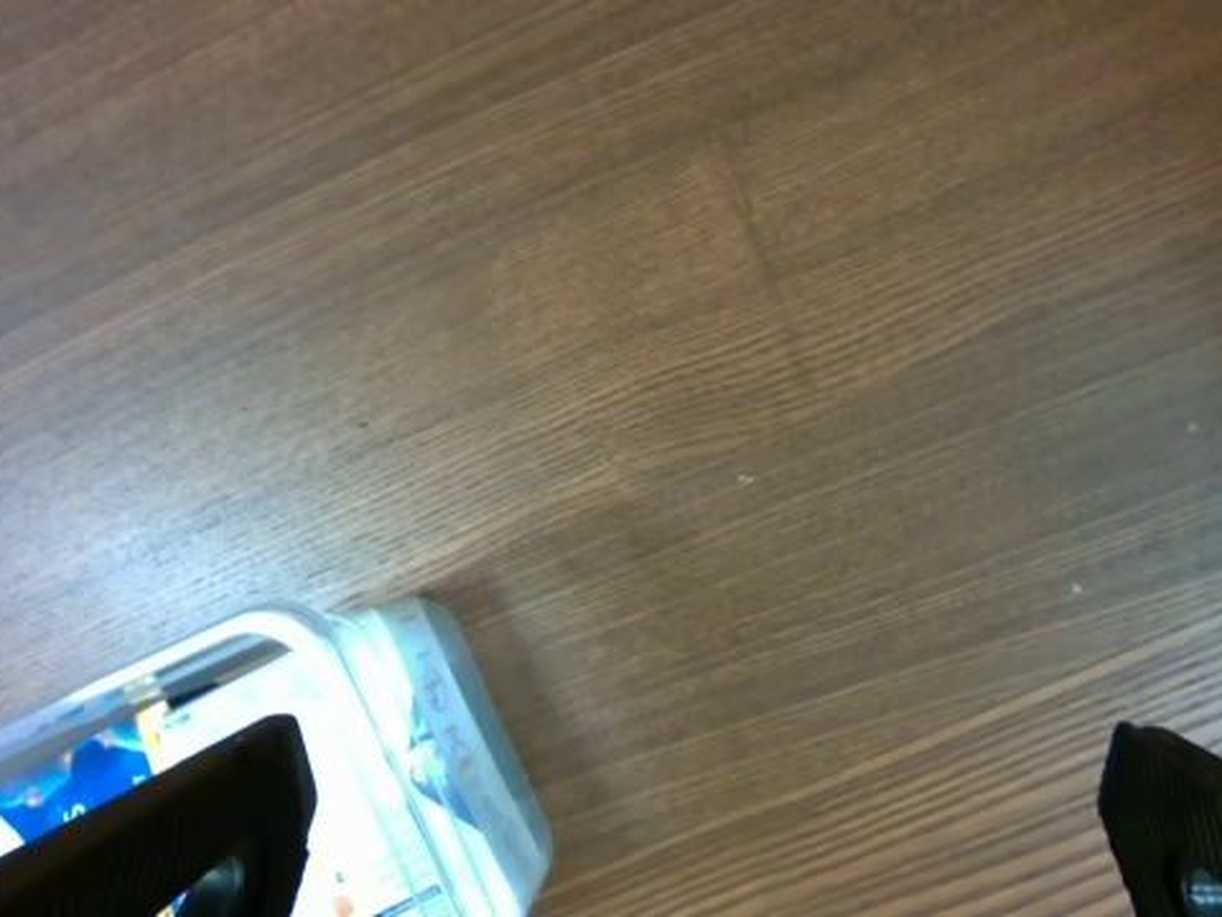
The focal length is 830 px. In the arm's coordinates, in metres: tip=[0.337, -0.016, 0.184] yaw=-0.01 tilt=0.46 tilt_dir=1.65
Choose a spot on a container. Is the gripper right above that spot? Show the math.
Container: pixel (426, 841)
Where the gripper would land: (755, 572)
Offset right in the picture ≈ -0.098 m
Offset up in the picture ≈ -0.078 m
Picture right, in the arm's axes = (cos(yaw), sin(yaw)) = (cos(-0.01), sin(-0.01)) = (1.000, -0.010)
Picture up, in the arm's axes = (-sin(yaw), cos(yaw)) = (0.010, 1.000)
Move = offset right · picture right + offset up · picture up = -0.098 · (1.000, -0.010) + (-0.078) · (0.010, 1.000) = (-0.099, -0.077) m
New position = tip + move = (0.337, -0.016) + (-0.099, -0.077) = (0.238, -0.093) m
Distance to move = √((-0.099)² + (-0.077)²) = 0.125 m
Lined up (within 0.02 m)? 0.125 ≥ 0.02, so no
